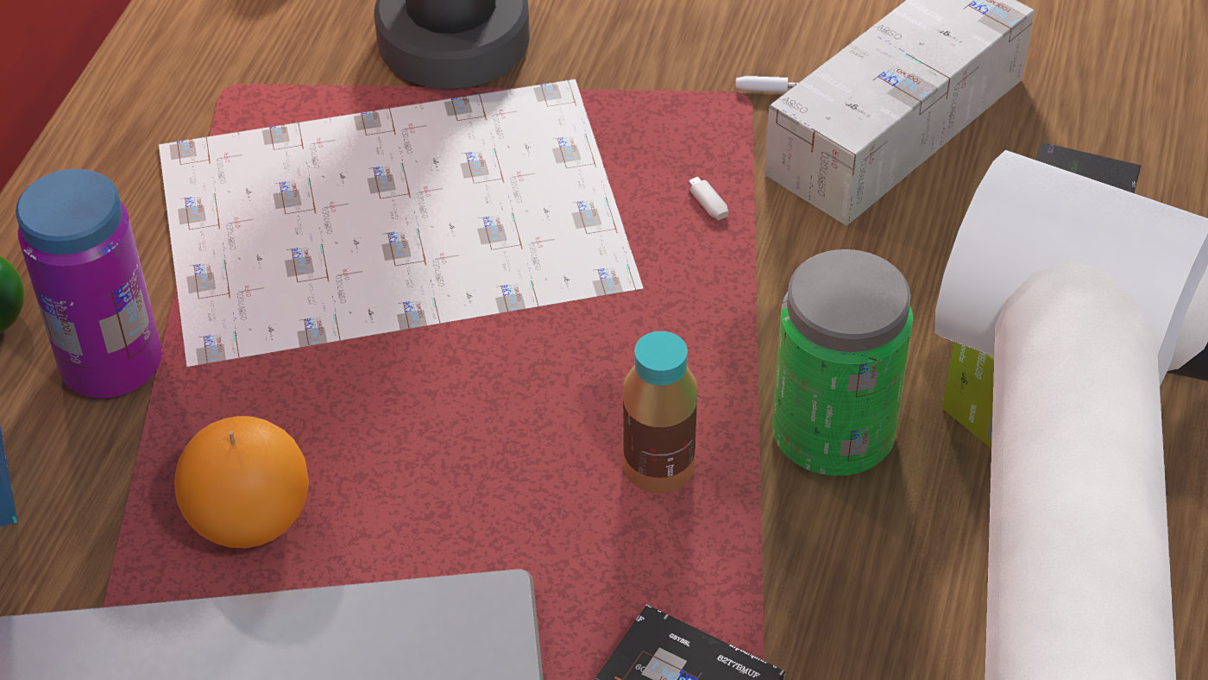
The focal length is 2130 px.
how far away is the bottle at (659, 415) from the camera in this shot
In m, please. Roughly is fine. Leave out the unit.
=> 1.2
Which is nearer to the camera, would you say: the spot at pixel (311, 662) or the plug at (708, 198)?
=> spot at pixel (311, 662)
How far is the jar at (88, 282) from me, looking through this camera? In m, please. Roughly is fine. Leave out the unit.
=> 1.2
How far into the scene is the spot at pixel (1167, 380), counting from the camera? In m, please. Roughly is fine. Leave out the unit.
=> 1.3
